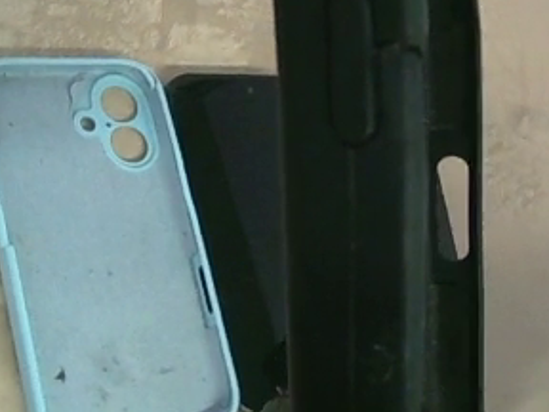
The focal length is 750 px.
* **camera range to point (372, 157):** 5.8 cm.
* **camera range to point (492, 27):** 50.2 cm.
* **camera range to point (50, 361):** 26.4 cm.
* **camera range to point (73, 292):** 27.4 cm.
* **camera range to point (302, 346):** 6.3 cm.
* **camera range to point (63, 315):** 27.0 cm.
